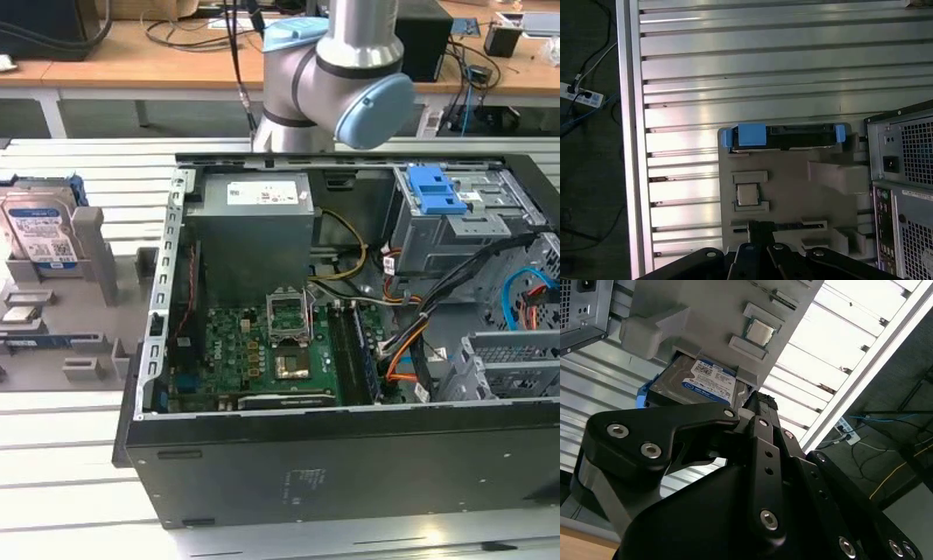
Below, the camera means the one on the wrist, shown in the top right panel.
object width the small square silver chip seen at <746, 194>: 0.034m
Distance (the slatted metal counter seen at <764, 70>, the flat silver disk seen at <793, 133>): 0.194m
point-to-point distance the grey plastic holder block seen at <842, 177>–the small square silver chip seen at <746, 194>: 0.161m
